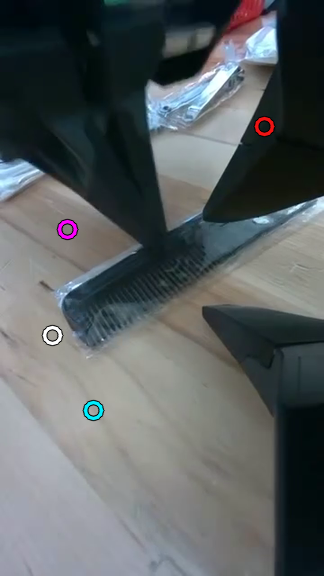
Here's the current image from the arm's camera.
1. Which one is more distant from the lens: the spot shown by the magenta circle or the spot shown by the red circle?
The spot shown by the magenta circle.
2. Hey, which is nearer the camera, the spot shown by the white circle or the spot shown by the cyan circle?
The spot shown by the cyan circle.
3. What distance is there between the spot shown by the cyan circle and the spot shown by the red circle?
96 mm.
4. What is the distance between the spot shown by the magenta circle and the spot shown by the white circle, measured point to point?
64 mm.
